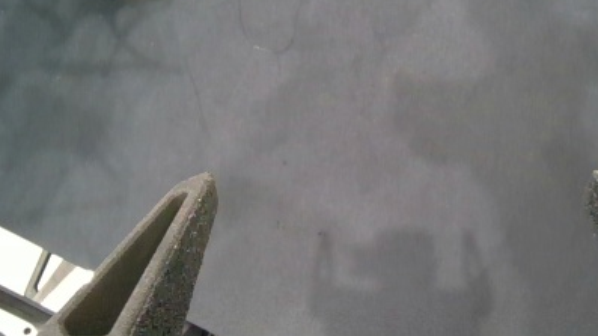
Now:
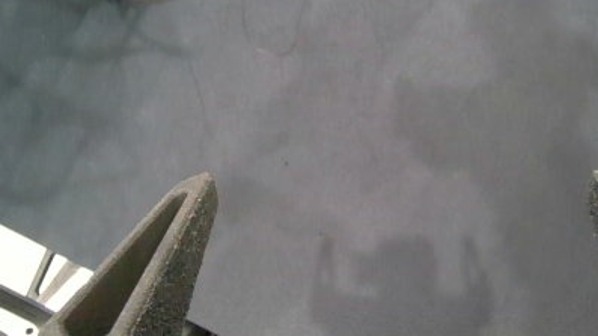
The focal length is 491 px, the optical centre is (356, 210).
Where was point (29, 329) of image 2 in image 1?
[27, 329]
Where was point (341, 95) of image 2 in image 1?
[339, 93]
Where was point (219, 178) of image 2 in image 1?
[218, 178]
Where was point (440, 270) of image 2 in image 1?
[440, 269]
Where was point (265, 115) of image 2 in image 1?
[263, 113]
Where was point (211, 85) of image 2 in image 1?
[208, 82]
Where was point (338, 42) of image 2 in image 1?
[336, 39]
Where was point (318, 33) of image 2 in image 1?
[316, 30]
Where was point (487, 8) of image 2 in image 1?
[487, 4]
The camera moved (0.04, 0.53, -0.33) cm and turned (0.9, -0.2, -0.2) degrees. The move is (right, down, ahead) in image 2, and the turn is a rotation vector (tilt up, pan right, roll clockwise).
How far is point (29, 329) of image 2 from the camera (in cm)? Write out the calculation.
Match in image 1: (27, 329)
Lens distortion: small
With the camera's turn undone = (27, 329) rotated by (-0.9, 0.2, 0.2) degrees = (28, 336)
Disparity in y = 336 - 329 = 7 px, too small to triangulate
Depth by eye ~ 44.0 cm
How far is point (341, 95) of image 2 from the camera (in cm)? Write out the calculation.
Match in image 1: (339, 93)
Lens distortion: small
With the camera's turn undone = (339, 93) rotated by (-0.9, 0.2, 0.2) degrees = (341, 101)
Disparity in y = 101 - 95 = 6 px, too small to triangulate
Depth by eye ~ 36.8 cm
